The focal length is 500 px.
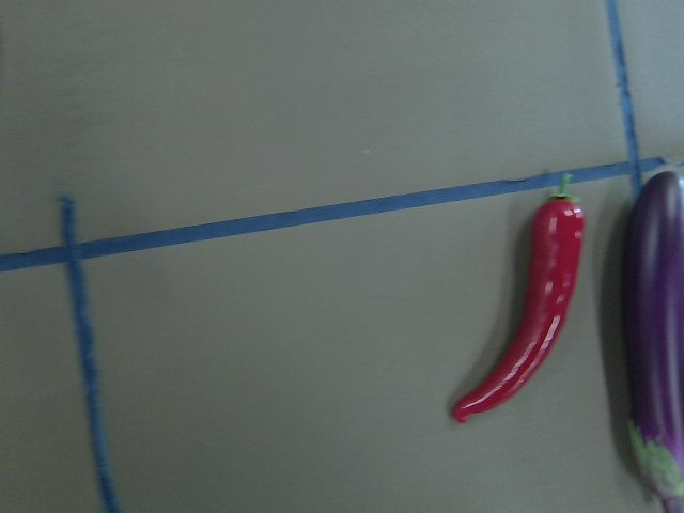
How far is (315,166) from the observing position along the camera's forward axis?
321 mm

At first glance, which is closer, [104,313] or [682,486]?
[104,313]

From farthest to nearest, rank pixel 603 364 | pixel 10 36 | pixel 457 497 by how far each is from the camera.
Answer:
pixel 603 364 > pixel 457 497 > pixel 10 36

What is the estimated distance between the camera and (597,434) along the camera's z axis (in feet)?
1.188

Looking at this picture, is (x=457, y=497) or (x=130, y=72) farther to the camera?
(x=457, y=497)

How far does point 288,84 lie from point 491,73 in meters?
0.143

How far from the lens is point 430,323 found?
1.097 ft

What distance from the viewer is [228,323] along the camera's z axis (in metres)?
0.308

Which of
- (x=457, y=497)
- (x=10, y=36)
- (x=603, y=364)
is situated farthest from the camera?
(x=603, y=364)

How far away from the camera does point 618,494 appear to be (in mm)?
364

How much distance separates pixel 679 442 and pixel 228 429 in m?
0.317

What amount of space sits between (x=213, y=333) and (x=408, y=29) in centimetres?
23.8

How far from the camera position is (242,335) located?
310 millimetres

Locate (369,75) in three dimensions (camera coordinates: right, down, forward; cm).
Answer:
(1.8, -12.2, 32.9)

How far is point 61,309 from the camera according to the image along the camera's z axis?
0.288 meters

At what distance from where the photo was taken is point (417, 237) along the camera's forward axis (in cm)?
33.4

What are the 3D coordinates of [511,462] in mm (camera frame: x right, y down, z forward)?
(118, 142, 347)

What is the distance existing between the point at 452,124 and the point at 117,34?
8.61 inches

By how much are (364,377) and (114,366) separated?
0.153m

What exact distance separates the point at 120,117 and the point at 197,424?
0.191 m

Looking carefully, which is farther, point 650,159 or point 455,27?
point 650,159

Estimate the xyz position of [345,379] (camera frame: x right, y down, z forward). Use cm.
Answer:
(0.2, 7.8, 32.3)

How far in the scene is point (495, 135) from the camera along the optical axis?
1.140 ft
